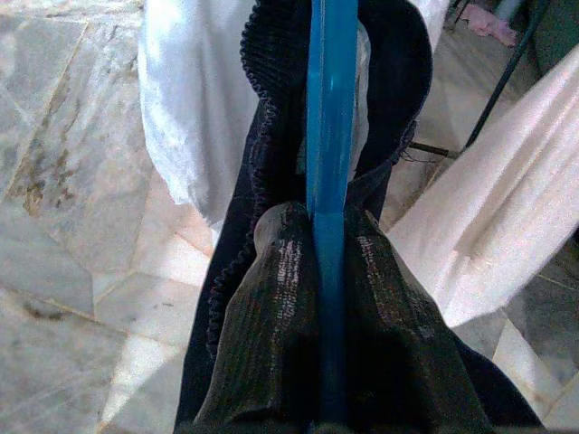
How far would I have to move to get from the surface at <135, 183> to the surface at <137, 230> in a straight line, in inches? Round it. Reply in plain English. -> Straight-line distance, the surface at <135, 183> to the surface at <137, 230>: 5 inches.
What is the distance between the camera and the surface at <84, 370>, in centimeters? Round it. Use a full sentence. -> The surface at <84, 370> appears at a camera distance of 70 centimeters.
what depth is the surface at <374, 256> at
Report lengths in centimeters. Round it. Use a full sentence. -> The range from the camera to the surface at <374, 256> is 7 centimeters.
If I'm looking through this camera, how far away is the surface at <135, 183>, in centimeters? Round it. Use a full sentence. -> From the lens, the surface at <135, 183> is about 91 centimeters away.
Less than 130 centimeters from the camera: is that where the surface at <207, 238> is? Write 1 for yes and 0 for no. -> 1
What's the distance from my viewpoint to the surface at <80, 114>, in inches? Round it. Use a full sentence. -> The surface at <80, 114> has a depth from the camera of 39 inches.
